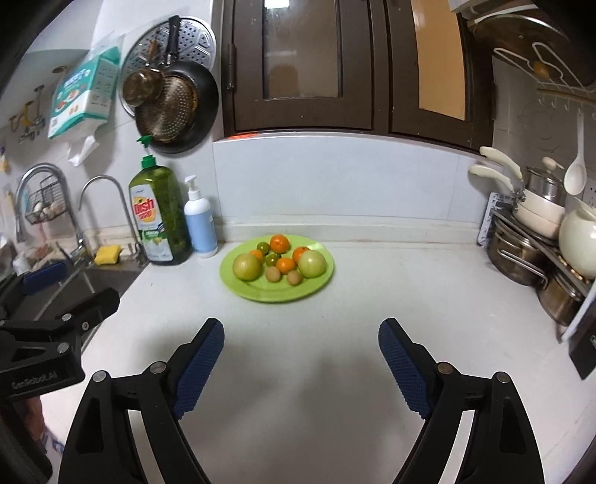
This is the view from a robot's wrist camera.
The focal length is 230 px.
Q1. Say the depth of the point at <446, 283>. A rough figure will do. Answer in a sentence.
A1. The distance from the camera to the point at <446, 283> comes out to 40 cm.

Q2. the green plate near <260, 292> further from lens than the point at <342, 391>
A2. yes

Q3. I'd like to know the distance between the point at <240, 384> and the green plate near <260, 292>. A rough figure will do. Use a full sentence.
A3. As the crow flies, the point at <240, 384> to the green plate near <260, 292> is 16 cm.

Q4. Estimate the real-world distance between the point at <482, 203> and the point at <292, 297>. A rough figure will do. Use a full sentence.
A4. The straight-line distance between the point at <482, 203> and the point at <292, 297> is 58 cm.

Q5. Next: depth of the point at <292, 297> minus depth of the point at <211, 408>. A rough figure will do. Use a full sentence.
A5. How much farther the point at <292, 297> is than the point at <211, 408> from the camera: 15 cm.

